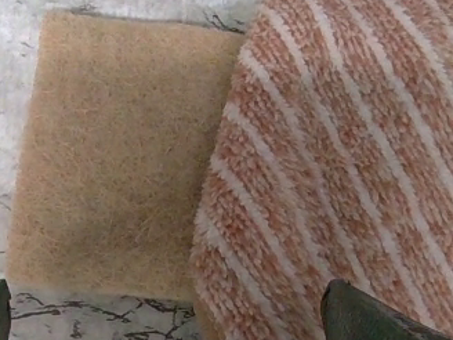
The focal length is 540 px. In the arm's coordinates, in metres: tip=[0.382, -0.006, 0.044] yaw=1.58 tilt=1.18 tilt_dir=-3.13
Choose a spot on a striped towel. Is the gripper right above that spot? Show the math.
Striped towel: pixel (415, 148)
Where the gripper would land: (156, 317)
Error right in the picture ≈ 0.079 m
Error up in the picture ≈ 0.047 m
Picture right, in the arm's axes = (cos(yaw), sin(yaw)) = (cos(1.58), sin(1.58)) = (-0.009, 1.000)
Picture up, in the arm's axes = (-sin(yaw), cos(yaw)) = (-1.000, -0.009)
Move = error right × picture right + error up × picture up = 0.079 × (-0.009, 1.000) + 0.047 × (-1.000, -0.009) = (-0.048, 0.079) m
New position = tip + move = (0.382, -0.006) + (-0.048, 0.079) = (0.334, 0.073) m
Distance to move = √((-0.048)² + 0.079²) = 0.092 m
Lined up (within 0.02 m)? 0.092 ≥ 0.02, so no
